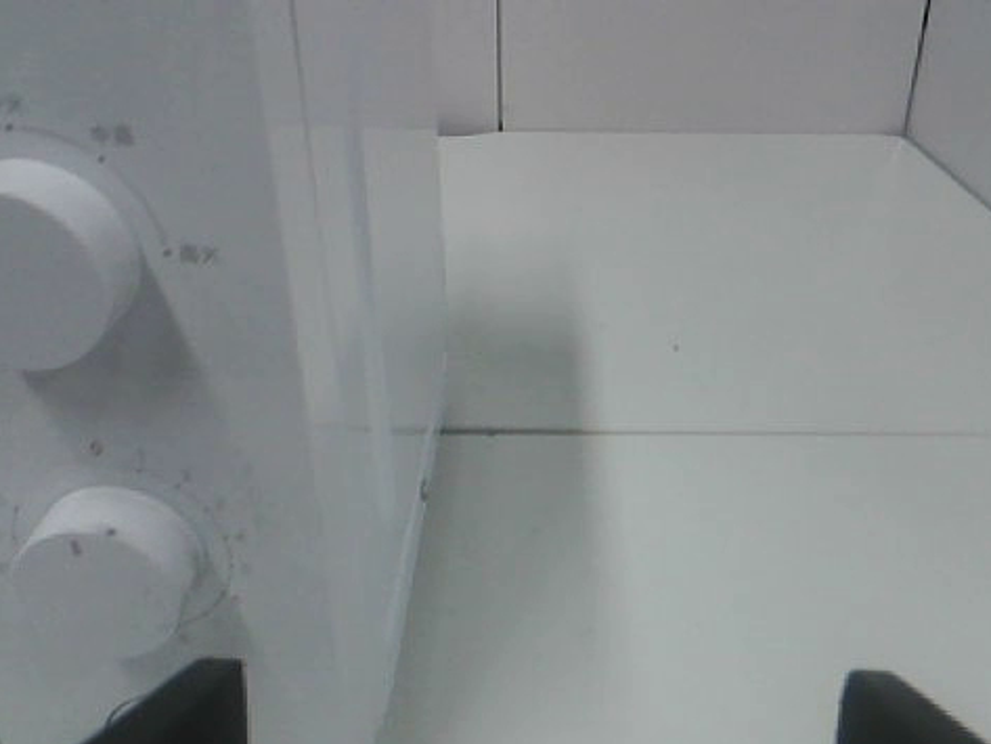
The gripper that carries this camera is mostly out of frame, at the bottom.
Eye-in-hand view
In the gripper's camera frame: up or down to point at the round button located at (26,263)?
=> up
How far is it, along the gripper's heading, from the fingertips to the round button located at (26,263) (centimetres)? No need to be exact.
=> 9 centimeters
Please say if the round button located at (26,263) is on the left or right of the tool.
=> left
